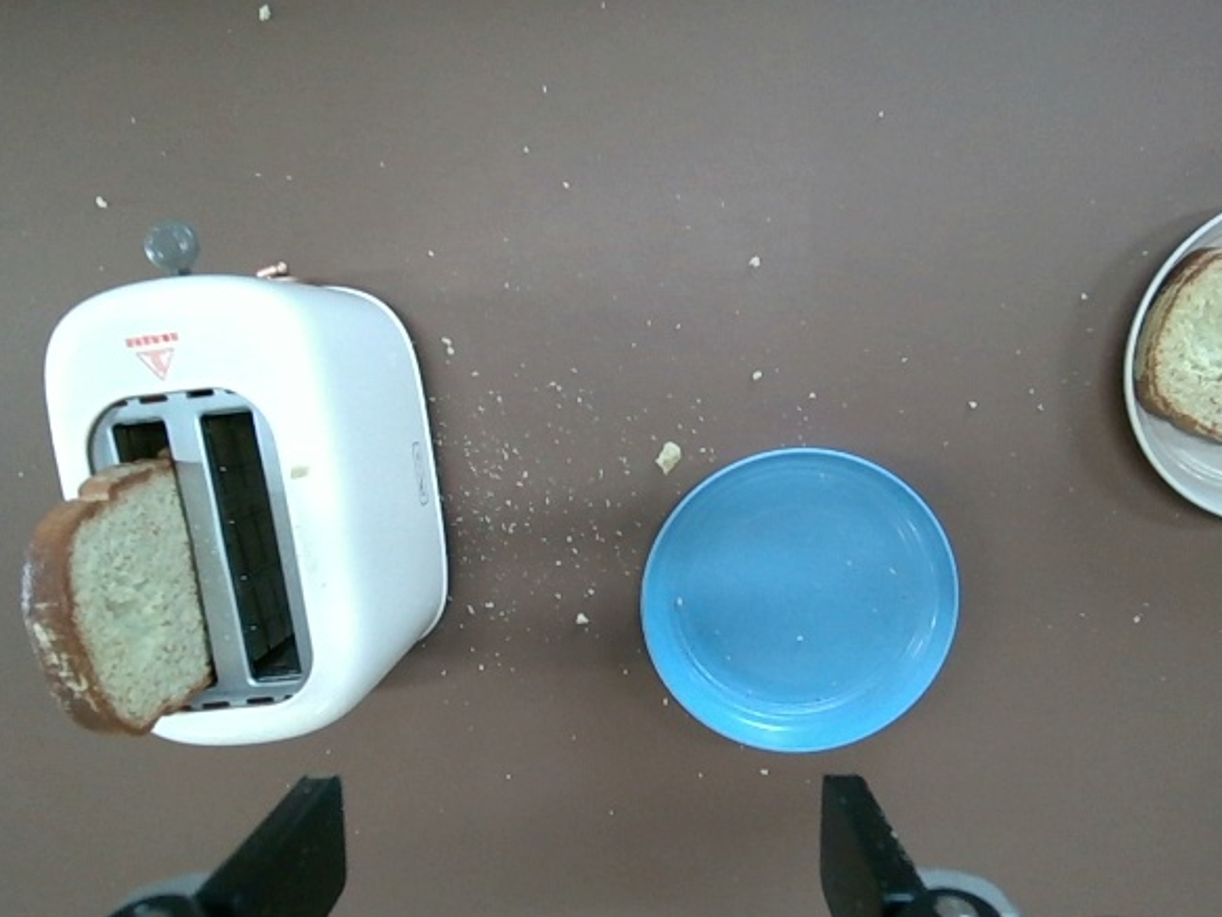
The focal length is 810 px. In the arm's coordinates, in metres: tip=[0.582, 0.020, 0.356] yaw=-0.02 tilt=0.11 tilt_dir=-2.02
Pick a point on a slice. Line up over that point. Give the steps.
Slice: at (111, 604)
Where the gripper would land: (647, 475)
Offset right in the picture ~ -0.209 m
Offset up in the picture ~ -0.013 m
Picture right, in the arm's axes = (cos(yaw), sin(yaw)) = (cos(-0.02), sin(-0.02)) = (1.000, -0.020)
Picture up, in the arm's axes = (-sin(yaw), cos(yaw)) = (0.020, 1.000)
Move = offset right * picture right + offset up * picture up = -0.209 * (1.000, -0.020) + (-0.013) * (0.020, 1.000) = (-0.209, -0.009) m
New position = tip + move = (0.582, 0.020) + (-0.209, -0.009) = (0.373, 0.011) m
Distance to move = sqrt((-0.209)**2 + (-0.009)**2) = 0.209 m
Lined up already (within 0.02 m)? 0.209 >= 0.02, so no
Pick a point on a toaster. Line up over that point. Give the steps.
Toaster: at (279, 392)
Where the gripper would land: (647, 475)
Offset right in the picture ~ -0.156 m
Offset up in the picture ~ 0.068 m
Picture right, in the arm's axes = (cos(yaw), sin(yaw)) = (cos(-0.02), sin(-0.02)) = (1.000, -0.020)
Picture up, in the arm's axes = (-sin(yaw), cos(yaw)) = (0.020, 1.000)
Move = offset right * picture right + offset up * picture up = -0.156 * (1.000, -0.020) + 0.068 * (0.020, 1.000) = (-0.155, 0.071) m
New position = tip + move = (0.582, 0.020) + (-0.155, 0.071) = (0.427, 0.091) m
Distance to move = sqrt((-0.155)**2 + 0.071**2) = 0.170 m
Lined up already (within 0.02 m)? 0.170 >= 0.02, so no
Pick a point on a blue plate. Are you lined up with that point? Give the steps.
Blue plate: at (800, 608)
Where the gripper would land: (647, 475)
Offset right in the picture ~ 0.099 m
Offset up in the picture ~ -0.088 m
Picture right, in the arm's axes = (cos(yaw), sin(yaw)) = (cos(-0.02), sin(-0.02)) = (1.000, -0.020)
Picture up, in the arm's axes = (-sin(yaw), cos(yaw)) = (0.020, 1.000)
Move = offset right * picture right + offset up * picture up = 0.099 * (1.000, -0.020) + (-0.088) * (0.020, 1.000) = (0.097, -0.090) m
New position = tip + move = (0.582, 0.020) + (0.097, -0.090) = (0.679, -0.070) m
Distance to move = sqrt(0.097**2 + (-0.090)**2) = 0.132 m
Lined up (within 0.02 m)? 0.132 >= 0.02, so no
